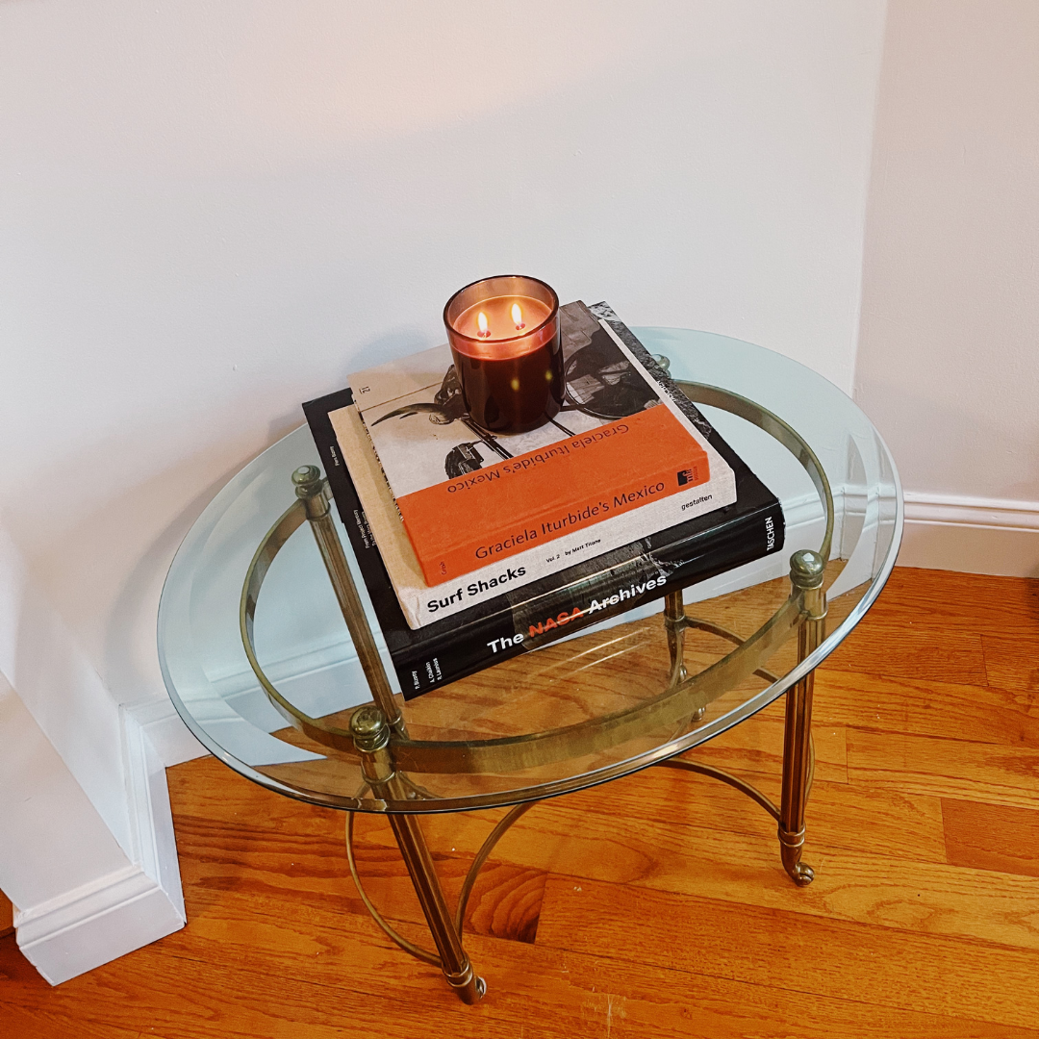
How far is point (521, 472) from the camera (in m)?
0.69
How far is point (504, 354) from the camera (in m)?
0.72
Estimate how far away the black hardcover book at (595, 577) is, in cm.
65.8
